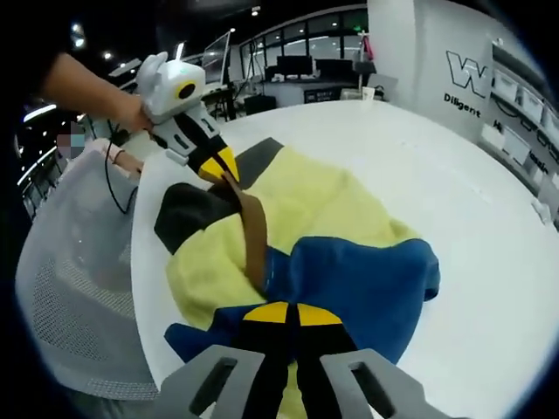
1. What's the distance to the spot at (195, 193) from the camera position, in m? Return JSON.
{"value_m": 0.200}
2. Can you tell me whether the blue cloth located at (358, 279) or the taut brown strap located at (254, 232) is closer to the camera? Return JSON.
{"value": "blue cloth"}
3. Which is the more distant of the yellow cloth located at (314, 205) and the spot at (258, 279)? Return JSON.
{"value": "yellow cloth located at (314, 205)"}
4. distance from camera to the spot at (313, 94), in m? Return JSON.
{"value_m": 1.848}
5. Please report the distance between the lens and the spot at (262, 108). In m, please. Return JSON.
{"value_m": 2.335}
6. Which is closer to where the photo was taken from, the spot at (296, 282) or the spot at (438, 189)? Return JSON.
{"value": "spot at (296, 282)"}
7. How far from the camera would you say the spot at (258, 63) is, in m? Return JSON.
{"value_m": 4.171}
